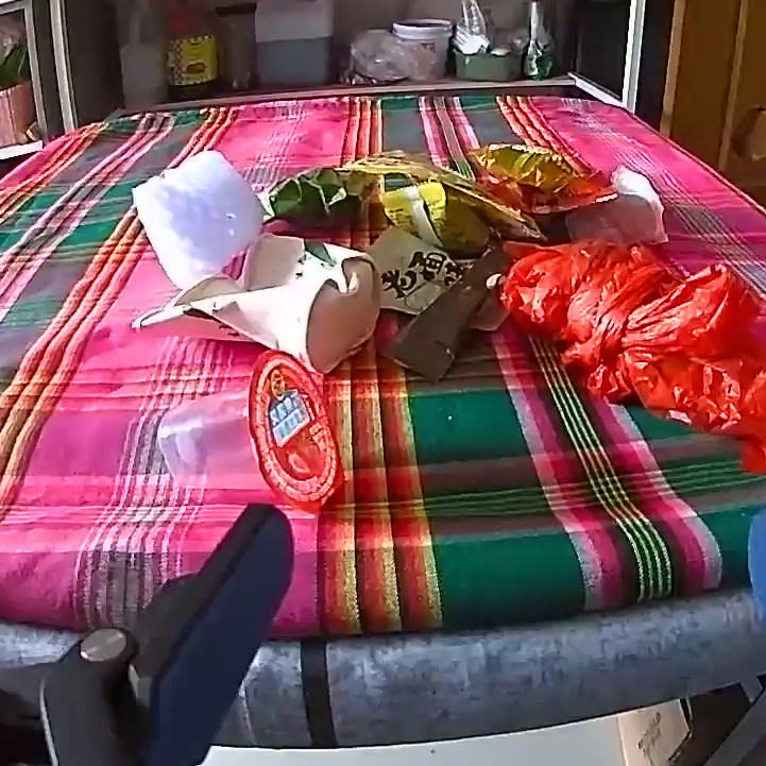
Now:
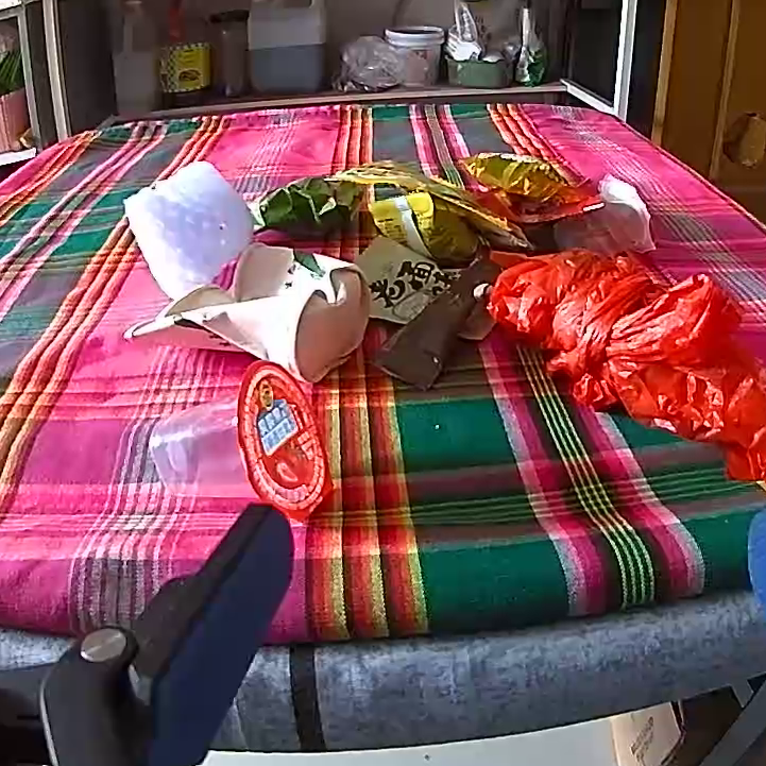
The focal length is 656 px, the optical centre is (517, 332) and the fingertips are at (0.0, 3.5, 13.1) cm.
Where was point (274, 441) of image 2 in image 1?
[285, 432]
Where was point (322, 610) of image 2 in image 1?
[334, 603]
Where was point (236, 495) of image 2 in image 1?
[246, 486]
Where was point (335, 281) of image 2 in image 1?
[346, 270]
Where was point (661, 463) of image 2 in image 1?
[676, 456]
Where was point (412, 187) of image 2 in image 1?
[423, 177]
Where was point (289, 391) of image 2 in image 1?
[300, 381]
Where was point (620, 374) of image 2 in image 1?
[636, 365]
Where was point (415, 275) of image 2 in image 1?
[427, 266]
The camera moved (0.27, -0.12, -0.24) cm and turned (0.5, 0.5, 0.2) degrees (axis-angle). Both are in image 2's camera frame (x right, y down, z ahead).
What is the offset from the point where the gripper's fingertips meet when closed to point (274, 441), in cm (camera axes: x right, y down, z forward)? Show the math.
Match in image 1: (285, 432)
Lens distortion: too large to triangulate
Depth: about 17.6 cm
Right of the camera: about -6.9 cm
Down from the camera: about 3.1 cm
Offset = (right, down, depth) - fingertips = (-6.9, 3.1, 17.6) - (0.0, 3.5, 13.1) = (-6.9, -0.4, 4.5) cm
Between the fingers? no
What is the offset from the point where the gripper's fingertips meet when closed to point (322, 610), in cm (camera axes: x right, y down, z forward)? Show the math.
Match in image 1: (334, 603)
Lens distortion: too large to triangulate
Depth: about 15.0 cm
Right of the camera: about -4.9 cm
Down from the camera: about 7.0 cm
Offset = (right, down, depth) - fingertips = (-4.9, 7.0, 15.0) - (0.0, 3.5, 13.1) = (-4.9, 3.5, 1.9) cm
Between the fingers? no
